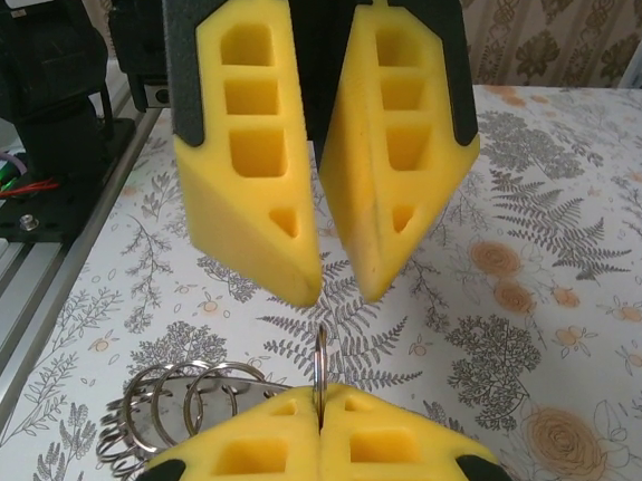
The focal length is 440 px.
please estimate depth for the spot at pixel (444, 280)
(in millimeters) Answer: Relative to the camera, the spot at pixel (444, 280) sits at a depth of 331 millimeters.
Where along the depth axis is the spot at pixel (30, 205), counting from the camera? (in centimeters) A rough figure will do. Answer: From the viewpoint of this photo, the spot at pixel (30, 205) is 36 centimeters away.
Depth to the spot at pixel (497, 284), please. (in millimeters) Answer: From where the picture was taken, the spot at pixel (497, 284) is about 330 millimeters away.
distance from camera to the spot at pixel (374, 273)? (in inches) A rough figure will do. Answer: Along the camera's viewing axis, the spot at pixel (374, 273) is 3 inches out.
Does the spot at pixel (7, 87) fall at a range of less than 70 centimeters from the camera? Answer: Yes
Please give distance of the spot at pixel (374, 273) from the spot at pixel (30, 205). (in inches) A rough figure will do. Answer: Taking depth into account, the spot at pixel (374, 273) and the spot at pixel (30, 205) are 15 inches apart.
